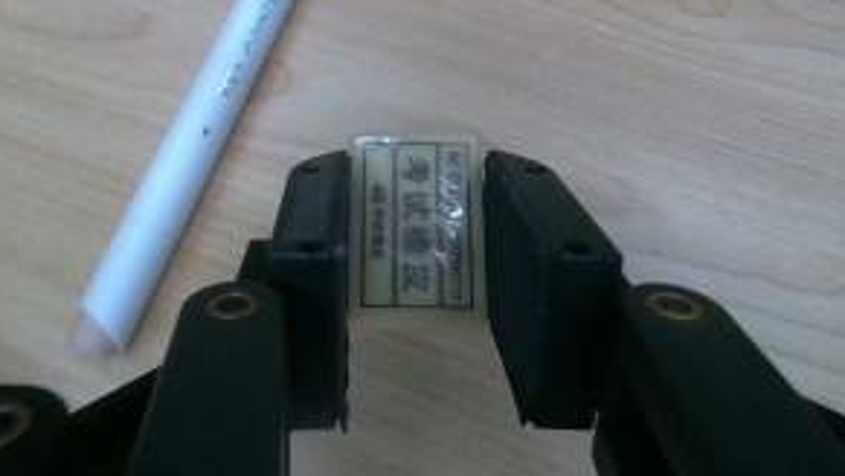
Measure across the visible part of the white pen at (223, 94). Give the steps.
Physical size ~ 1.2 cm
Opposite edges: (197, 81), (243, 105)
Apparent size = sqrt((243 - 197)**2 + (105 - 81)**2) = 52 px
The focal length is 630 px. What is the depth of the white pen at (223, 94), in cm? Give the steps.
Depth = focal length * physical size / apparent size = 630 * 1.2 / 52 = 14.5 cm
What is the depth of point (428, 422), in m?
0.128
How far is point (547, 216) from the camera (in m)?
0.083
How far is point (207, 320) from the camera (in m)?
0.069
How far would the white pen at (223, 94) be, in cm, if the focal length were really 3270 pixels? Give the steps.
Depth = focal length * physical size / apparent size = 3270 * 1.2 / 52 = 75.5 cm
